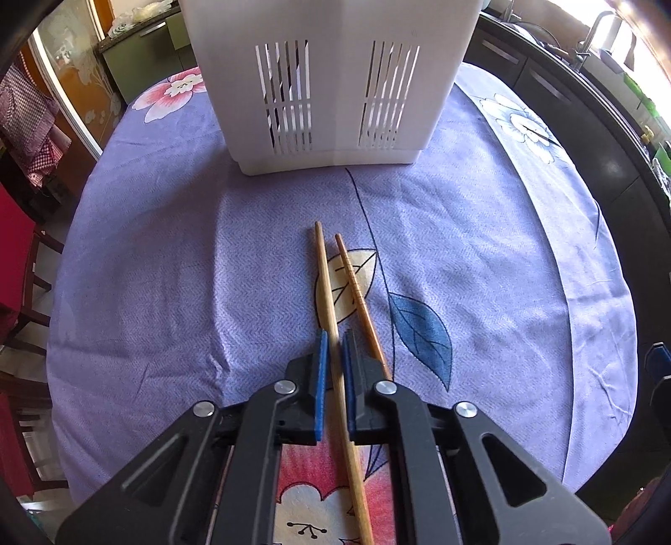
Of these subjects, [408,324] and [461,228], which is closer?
[408,324]

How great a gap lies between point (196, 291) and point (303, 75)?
0.424 ft

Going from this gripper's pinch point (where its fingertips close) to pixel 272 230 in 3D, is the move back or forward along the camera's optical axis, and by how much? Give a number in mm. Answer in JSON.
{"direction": "forward", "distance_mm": 19}

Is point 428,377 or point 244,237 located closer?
point 428,377

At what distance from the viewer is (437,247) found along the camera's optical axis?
0.150 m

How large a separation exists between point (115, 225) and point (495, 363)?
0.289 m

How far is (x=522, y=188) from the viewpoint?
172 millimetres

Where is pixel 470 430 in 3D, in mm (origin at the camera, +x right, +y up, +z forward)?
(38, -43, 54)

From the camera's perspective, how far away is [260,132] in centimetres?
12.8

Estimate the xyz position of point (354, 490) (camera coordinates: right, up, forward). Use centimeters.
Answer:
(1.1, -10.8, 9.6)

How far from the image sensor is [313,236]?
14.9cm

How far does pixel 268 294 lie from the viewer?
0.135 meters

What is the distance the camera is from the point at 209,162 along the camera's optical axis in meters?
0.170

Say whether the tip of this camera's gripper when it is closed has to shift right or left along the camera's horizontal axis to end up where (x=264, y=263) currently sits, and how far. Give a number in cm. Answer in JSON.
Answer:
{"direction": "left", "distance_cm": 3.8}

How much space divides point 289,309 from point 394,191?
10.1 cm

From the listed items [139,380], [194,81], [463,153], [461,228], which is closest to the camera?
[139,380]

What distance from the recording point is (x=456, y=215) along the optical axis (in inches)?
6.27

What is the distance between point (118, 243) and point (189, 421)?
163 mm

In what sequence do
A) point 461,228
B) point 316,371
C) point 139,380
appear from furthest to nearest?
point 461,228, point 139,380, point 316,371

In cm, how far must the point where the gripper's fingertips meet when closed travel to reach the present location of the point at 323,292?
2.6

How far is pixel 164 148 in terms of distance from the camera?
18.0 cm

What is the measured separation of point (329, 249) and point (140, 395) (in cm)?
14.8

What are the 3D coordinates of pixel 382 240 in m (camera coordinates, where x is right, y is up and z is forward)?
(0.029, 0.020, 0.150)

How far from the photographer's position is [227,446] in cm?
6.3

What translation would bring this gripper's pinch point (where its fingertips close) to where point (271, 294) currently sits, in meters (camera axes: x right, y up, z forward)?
(-0.033, 0.024, 0.005)

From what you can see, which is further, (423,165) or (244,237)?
(423,165)

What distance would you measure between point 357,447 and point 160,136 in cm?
30.3
